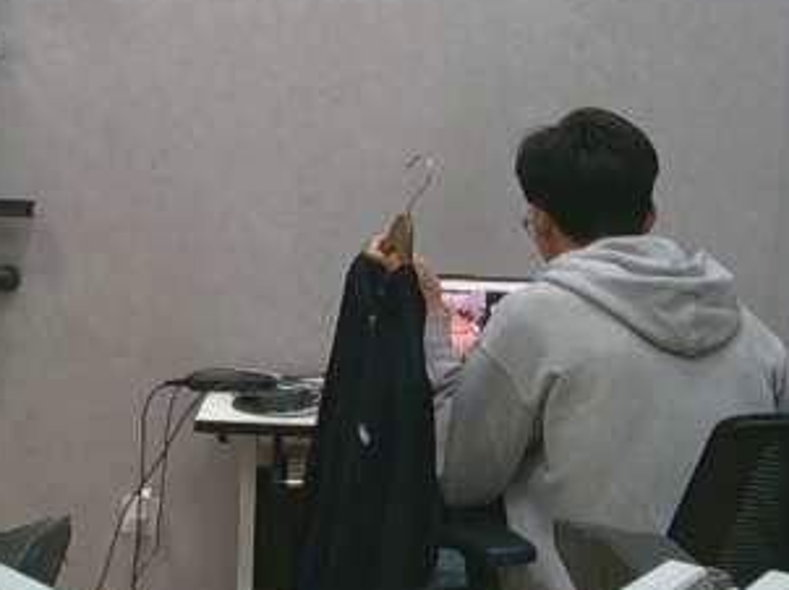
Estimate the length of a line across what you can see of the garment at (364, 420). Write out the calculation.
Real span ≈ 17.1 cm
Opposite edges: (319, 417), (434, 427)
Span in pixels = √((434 - 319)² + (427 - 417)²) = 115 px
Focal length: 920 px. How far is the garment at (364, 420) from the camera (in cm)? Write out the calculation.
Depth = focal length × real span / span in pixels = 920 × 17.1 / 115 = 136.8 cm
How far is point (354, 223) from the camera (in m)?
2.19
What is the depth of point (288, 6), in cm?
215.7
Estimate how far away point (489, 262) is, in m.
2.20
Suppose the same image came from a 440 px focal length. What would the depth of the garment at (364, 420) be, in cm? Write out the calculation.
Depth = focal length × real span / span in pixels = 440 × 17.1 / 115 = 65.4 cm
